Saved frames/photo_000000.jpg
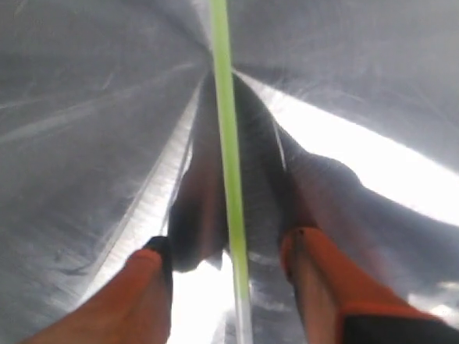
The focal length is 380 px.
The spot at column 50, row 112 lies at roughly 11.8 centimetres from the camera.
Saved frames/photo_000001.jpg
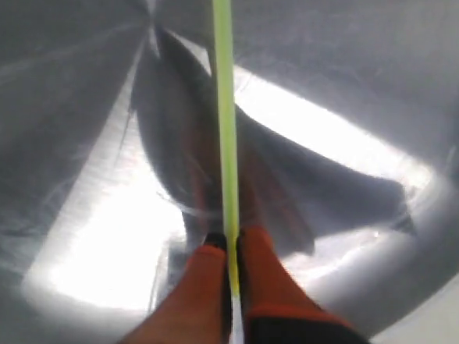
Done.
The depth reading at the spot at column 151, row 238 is 13.5 centimetres.
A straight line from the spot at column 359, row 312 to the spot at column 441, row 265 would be 3.4 centimetres long.
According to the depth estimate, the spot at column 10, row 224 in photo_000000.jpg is 12.7 centimetres from the camera.
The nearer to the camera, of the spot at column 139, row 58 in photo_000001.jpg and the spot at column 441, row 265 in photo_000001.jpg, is the spot at column 139, row 58 in photo_000001.jpg.
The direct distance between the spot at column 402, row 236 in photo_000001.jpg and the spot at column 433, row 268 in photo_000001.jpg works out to 1.7 centimetres.
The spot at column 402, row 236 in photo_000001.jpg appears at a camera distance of 13.8 centimetres.
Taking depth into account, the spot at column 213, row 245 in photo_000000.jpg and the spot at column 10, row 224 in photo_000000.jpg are 6.7 centimetres apart.
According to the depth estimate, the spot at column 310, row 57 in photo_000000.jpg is 10.7 centimetres from the camera.
